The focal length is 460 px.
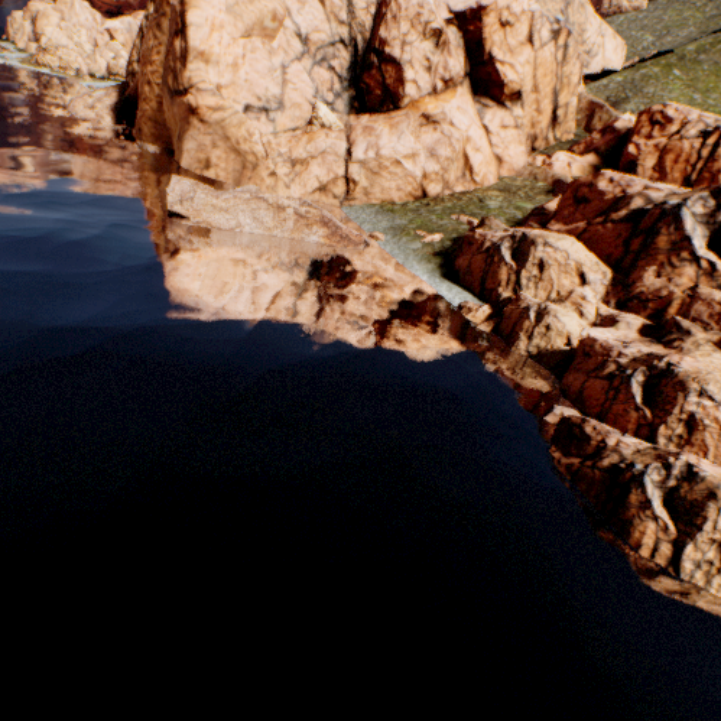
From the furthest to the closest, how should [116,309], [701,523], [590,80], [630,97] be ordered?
[590,80] > [630,97] > [116,309] > [701,523]

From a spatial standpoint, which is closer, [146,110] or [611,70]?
[146,110]

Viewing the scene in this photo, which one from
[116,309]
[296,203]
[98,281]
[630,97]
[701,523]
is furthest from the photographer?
[630,97]

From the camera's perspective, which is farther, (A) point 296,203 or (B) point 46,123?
(B) point 46,123

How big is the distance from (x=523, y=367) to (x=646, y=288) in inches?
305

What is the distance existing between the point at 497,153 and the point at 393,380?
41.4 meters

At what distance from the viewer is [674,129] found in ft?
151

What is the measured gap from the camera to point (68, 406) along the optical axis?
38.0 feet

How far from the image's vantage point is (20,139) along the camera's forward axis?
3457cm

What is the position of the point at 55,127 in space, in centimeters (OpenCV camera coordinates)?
(-2654, -2003, 4116)

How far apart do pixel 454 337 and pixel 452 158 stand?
27828 millimetres

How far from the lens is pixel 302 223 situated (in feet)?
98.6

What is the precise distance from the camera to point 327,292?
2322cm

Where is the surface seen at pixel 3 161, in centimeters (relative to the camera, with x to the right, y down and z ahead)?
(-2190, -1211, 2877)

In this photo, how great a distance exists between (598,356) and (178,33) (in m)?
41.3

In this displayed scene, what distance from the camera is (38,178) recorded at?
2746 centimetres

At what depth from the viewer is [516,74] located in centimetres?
4887

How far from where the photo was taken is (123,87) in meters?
69.9

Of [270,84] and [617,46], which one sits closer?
[270,84]

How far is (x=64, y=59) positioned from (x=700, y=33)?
105 metres

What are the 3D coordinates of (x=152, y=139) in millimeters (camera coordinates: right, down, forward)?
(-20079, -21062, 45775)

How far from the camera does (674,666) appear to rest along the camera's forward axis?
30.9ft

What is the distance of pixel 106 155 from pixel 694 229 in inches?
1558
